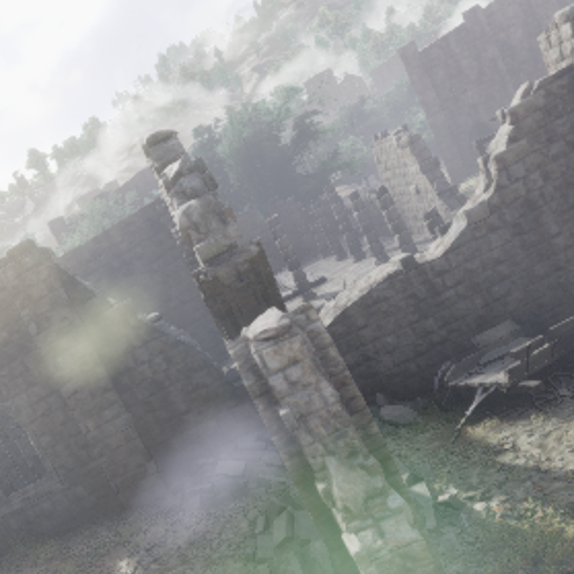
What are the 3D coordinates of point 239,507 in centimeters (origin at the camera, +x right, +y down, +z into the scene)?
(-107, 495, 1426)

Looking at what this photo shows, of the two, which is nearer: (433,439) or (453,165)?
(433,439)

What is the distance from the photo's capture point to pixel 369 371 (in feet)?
57.5

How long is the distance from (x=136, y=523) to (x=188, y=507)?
131 cm

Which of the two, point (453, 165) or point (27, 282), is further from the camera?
point (453, 165)

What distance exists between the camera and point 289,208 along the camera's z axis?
46491 mm

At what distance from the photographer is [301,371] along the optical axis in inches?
272

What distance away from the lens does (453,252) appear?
17663 mm

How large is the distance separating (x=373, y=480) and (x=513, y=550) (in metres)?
4.54

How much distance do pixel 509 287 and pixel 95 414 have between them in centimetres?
1079

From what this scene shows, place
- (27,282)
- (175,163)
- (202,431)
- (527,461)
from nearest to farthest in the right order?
(175,163) < (527,461) < (27,282) < (202,431)

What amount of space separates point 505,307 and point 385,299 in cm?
297

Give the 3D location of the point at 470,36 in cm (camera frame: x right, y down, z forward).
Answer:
(1315, -1867, 5927)

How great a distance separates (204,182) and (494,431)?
27.6 feet

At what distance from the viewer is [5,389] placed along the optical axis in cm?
1589

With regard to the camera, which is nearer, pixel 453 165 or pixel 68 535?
pixel 68 535

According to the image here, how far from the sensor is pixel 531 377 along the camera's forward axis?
1607 centimetres

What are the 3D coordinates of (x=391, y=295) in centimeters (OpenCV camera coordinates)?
(243, 35, 1750)

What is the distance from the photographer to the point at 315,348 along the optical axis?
7167 mm

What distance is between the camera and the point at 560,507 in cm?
1072

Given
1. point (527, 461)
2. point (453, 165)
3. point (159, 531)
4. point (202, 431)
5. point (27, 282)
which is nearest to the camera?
point (527, 461)

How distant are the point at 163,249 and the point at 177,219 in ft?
57.0

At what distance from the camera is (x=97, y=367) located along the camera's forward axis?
16.0 m
